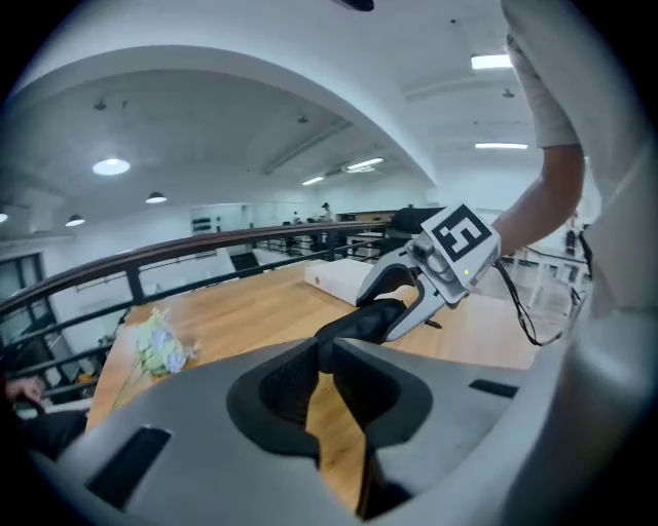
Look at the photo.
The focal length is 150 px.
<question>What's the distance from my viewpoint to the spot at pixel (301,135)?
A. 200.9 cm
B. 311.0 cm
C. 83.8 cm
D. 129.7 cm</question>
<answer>B</answer>
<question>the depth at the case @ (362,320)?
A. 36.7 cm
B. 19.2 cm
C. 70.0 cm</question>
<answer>B</answer>
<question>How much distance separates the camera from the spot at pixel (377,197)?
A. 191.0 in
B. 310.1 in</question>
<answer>A</answer>
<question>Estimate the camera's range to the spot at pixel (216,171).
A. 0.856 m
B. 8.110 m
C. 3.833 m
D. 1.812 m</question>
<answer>C</answer>
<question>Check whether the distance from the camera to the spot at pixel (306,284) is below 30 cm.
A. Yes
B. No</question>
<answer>B</answer>
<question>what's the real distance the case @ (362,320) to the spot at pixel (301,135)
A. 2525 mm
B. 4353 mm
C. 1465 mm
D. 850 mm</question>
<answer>B</answer>
